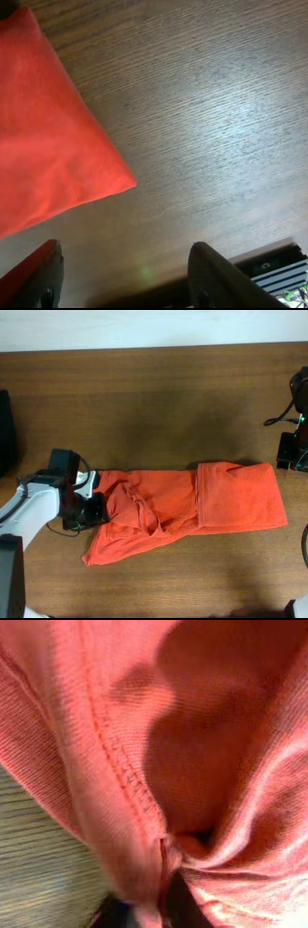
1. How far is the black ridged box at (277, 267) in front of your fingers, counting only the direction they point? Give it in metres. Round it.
0.18 meters
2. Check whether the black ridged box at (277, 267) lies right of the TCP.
yes
